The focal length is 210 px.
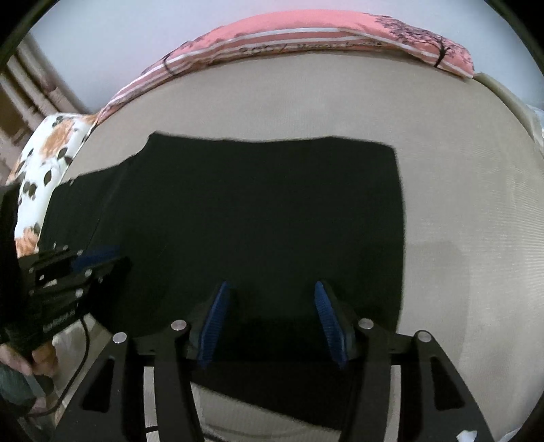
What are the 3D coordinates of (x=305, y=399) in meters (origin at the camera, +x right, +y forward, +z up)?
(0.021, 0.094, -0.101)

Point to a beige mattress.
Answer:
[458, 170]

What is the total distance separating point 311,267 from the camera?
129 mm

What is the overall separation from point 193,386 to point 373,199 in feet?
0.610

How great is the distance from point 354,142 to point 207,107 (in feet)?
0.702

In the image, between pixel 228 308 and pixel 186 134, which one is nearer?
pixel 228 308

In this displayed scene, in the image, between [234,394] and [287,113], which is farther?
[287,113]

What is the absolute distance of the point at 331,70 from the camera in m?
0.239

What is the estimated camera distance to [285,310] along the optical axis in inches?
4.79

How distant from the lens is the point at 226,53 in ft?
1.012

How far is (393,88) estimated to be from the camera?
0.197 meters

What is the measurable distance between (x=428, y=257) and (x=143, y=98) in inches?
25.07

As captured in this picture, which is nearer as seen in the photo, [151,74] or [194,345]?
[194,345]

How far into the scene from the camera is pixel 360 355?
0.197 feet

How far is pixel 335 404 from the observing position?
0.088 meters

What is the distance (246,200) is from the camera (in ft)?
0.522

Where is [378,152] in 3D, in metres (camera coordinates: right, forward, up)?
(0.092, 0.153, 0.067)

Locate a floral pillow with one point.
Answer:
[51,150]

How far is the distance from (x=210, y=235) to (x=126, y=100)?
1.989ft
